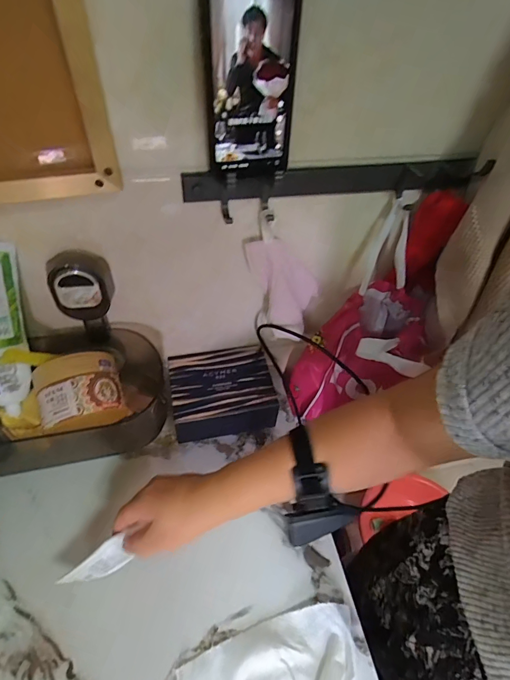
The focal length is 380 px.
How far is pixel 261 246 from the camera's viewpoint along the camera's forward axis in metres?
0.435

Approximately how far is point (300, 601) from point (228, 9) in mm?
572

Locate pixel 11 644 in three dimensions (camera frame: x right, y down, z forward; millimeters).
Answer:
(-257, 322, 396)

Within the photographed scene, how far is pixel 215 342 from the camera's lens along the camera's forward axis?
0.582 metres

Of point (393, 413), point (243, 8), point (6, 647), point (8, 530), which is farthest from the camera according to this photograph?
point (8, 530)

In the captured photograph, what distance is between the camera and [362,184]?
0.429m

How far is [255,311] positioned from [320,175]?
0.213 m

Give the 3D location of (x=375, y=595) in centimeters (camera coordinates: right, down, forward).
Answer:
(15.5, 32.8, 48.2)

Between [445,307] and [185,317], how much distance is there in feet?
1.127

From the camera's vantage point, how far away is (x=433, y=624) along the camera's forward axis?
36.7cm

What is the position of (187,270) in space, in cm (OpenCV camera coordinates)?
(-8.6, -8.9, 47.5)

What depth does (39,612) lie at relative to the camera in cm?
41.4

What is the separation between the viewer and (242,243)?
0.456 meters

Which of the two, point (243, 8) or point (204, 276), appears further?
point (204, 276)

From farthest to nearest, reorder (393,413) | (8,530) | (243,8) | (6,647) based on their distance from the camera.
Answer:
(8,530) > (6,647) > (393,413) > (243,8)

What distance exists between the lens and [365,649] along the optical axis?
0.412 meters

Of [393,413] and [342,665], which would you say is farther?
[342,665]

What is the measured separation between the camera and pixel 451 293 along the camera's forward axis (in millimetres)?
458

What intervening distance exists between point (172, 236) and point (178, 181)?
0.070m

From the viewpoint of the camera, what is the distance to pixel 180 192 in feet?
1.256

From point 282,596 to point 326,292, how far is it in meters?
0.395

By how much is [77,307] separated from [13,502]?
27.8 cm
